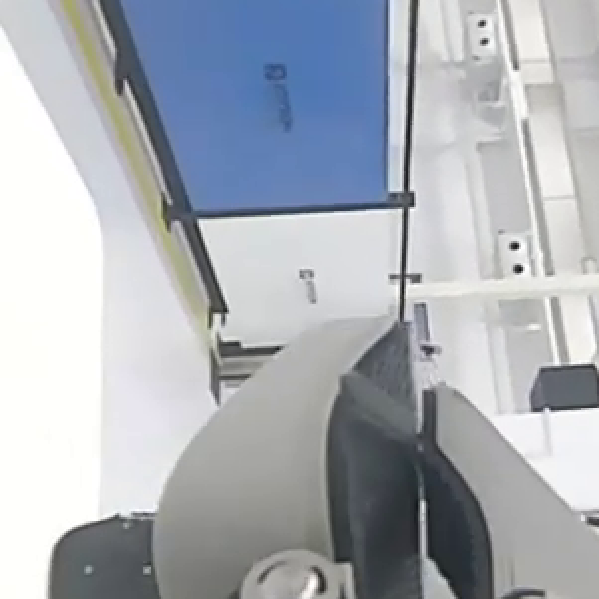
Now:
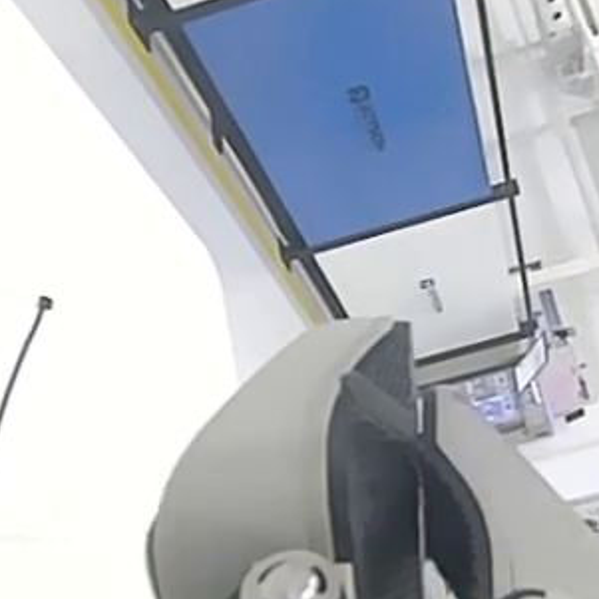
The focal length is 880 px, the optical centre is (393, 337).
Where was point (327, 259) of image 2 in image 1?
[210, 228]
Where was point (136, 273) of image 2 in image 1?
[27, 228]
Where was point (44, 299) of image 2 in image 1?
out of view
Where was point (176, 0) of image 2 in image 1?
out of view
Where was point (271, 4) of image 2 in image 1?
out of view
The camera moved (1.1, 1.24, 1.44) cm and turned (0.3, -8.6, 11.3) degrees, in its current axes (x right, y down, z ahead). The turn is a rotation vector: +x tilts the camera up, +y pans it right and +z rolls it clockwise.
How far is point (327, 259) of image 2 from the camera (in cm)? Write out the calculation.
Same point in image 1: (210, 228)
Lens distortion: small
Corrected for the turn = (210, 228) rotated by (-0.3, 8.6, -11.3) degrees = (327, 259)
Disparity in x = 327 - 327 = 0 px, too small to triangulate
Depth: about 269.2 cm
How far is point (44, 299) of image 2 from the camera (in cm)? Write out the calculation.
Same point in image 1: out of view, so can't triangulate
Depth: about 41.2 cm
